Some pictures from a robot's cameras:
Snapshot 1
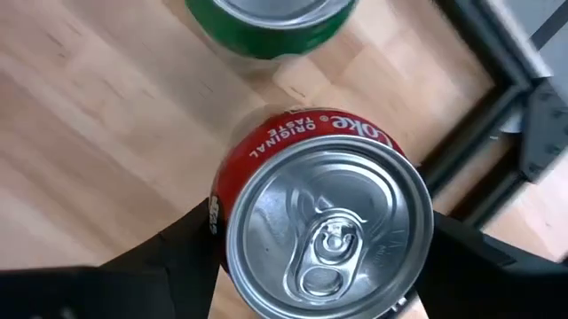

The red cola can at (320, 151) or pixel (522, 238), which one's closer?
red cola can at (320, 151)
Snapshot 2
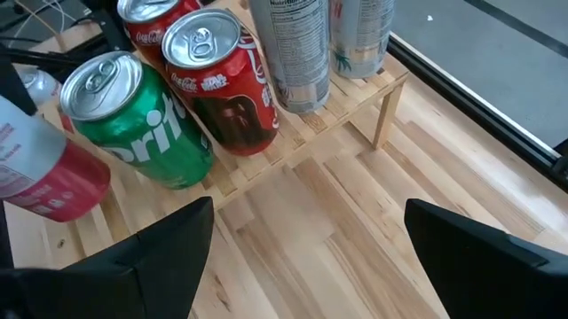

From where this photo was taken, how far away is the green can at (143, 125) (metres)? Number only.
0.186
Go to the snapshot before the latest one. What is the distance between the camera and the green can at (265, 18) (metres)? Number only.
0.085
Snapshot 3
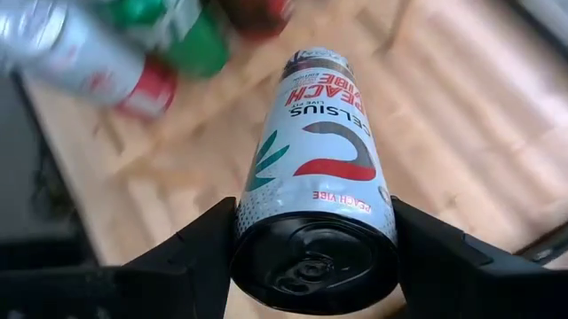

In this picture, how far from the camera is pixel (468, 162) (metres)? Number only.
0.387
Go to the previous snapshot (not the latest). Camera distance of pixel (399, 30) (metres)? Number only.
1.654
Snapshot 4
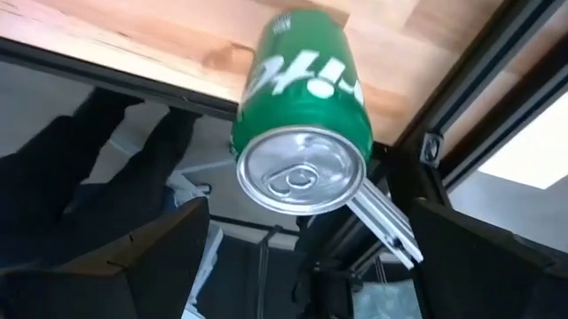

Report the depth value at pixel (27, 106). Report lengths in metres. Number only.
1.245
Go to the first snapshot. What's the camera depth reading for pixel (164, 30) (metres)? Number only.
0.191
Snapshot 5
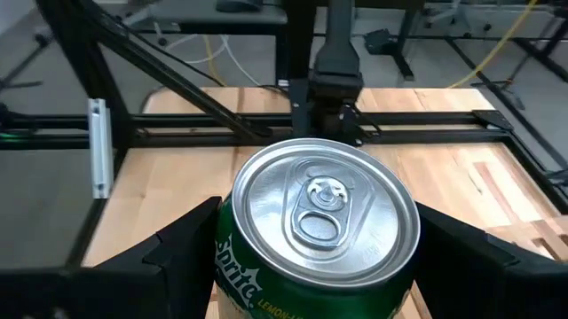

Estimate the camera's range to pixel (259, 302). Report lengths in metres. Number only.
0.073
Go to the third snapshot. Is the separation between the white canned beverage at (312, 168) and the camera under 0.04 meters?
No.
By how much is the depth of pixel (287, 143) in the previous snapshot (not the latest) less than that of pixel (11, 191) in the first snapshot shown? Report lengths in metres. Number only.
0.080
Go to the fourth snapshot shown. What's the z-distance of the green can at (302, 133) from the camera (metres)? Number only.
0.112
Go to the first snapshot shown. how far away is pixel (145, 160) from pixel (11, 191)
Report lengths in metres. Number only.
0.090
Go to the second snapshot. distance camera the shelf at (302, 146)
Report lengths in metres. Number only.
0.286
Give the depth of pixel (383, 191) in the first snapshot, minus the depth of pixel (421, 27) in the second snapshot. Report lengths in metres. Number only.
-1.568
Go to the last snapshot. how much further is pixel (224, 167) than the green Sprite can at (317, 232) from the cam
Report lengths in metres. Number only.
0.421
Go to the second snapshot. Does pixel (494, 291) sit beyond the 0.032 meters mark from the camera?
Yes.
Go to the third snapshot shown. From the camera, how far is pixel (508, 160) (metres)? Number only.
0.378
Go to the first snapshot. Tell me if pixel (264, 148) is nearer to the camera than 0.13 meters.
Yes.
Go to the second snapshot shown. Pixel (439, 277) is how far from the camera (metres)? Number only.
0.087
